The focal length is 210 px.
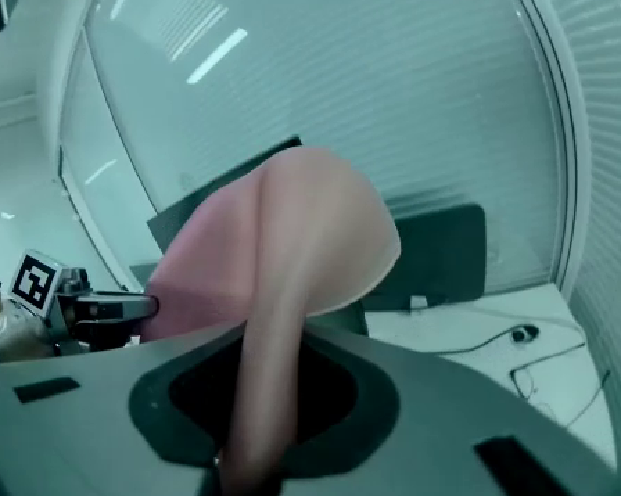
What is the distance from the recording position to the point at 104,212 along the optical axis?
1.04m

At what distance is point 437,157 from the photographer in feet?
1.15

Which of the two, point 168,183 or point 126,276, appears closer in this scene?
point 168,183

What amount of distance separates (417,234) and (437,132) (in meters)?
0.19

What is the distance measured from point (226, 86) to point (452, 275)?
2.166 feet

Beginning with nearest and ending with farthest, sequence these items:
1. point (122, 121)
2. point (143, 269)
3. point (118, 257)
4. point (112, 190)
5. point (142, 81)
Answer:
point (142, 81) < point (122, 121) < point (112, 190) < point (143, 269) < point (118, 257)

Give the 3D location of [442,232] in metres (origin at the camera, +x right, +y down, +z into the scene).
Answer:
(0.248, -0.024, 0.374)

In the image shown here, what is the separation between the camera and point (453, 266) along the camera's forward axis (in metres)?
0.40

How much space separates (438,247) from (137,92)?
1.00 m

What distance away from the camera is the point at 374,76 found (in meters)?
0.30

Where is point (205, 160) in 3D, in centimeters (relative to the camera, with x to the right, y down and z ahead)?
(-30.0, -25.6, 52.3)

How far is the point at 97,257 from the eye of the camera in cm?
181.6

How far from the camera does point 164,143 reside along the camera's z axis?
0.54 m

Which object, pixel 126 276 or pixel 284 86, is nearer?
pixel 284 86

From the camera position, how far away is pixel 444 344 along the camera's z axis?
0.40m

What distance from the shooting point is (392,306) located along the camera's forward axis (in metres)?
0.52

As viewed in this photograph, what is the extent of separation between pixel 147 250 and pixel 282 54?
3.865 feet

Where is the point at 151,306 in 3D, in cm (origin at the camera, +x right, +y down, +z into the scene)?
(-20.2, 8.4, 22.3)

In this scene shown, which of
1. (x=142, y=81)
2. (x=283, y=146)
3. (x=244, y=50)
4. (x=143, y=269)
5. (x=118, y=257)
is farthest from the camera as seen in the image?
(x=118, y=257)

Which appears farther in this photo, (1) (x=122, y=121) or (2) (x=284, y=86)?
(1) (x=122, y=121)

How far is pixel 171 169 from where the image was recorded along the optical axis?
1.942ft

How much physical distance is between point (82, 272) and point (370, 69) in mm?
584

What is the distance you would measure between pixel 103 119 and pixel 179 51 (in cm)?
66.4
